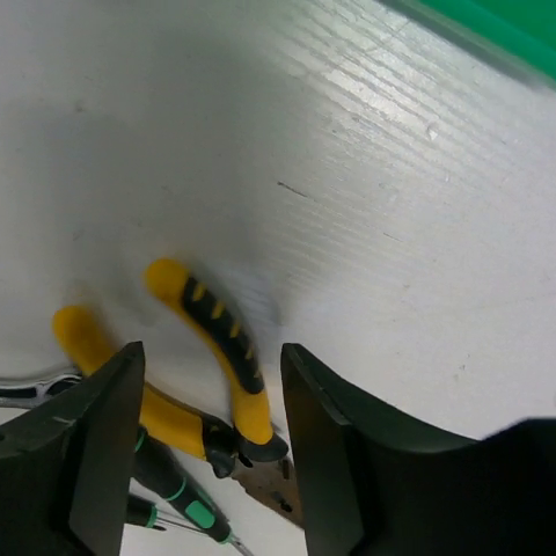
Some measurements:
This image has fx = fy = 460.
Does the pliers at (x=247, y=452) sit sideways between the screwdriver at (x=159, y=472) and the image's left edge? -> No
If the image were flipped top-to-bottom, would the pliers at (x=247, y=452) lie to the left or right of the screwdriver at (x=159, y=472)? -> Right
